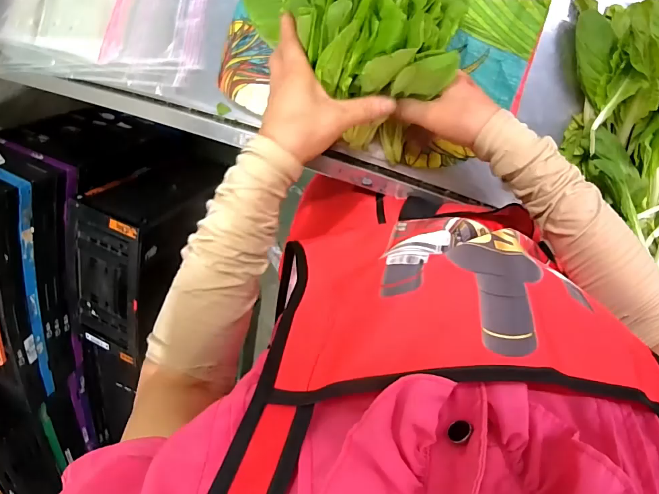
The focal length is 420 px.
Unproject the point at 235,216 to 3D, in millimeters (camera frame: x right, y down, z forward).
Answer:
(-71, -23, 308)

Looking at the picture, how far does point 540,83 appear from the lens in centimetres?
38.8

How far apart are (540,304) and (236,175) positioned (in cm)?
23.6

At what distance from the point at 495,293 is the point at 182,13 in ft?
1.499

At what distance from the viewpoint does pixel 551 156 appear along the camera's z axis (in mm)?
289

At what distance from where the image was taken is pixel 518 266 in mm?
211

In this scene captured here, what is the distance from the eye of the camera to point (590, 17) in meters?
0.314

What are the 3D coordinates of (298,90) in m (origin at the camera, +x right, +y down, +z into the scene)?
(-0.028, -0.126, 0.320)

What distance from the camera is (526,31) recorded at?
0.362 metres

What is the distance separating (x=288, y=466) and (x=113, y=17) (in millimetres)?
546

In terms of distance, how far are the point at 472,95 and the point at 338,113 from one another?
0.111 meters

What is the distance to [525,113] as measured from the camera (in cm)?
39.8

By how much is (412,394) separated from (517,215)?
0.970 ft

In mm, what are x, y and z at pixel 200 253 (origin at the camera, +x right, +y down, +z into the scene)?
(-98, 6, 306)

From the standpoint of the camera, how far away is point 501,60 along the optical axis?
38.2 centimetres

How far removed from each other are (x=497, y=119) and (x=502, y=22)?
0.534 ft

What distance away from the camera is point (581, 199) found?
279mm

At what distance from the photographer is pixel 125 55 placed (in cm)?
44.6
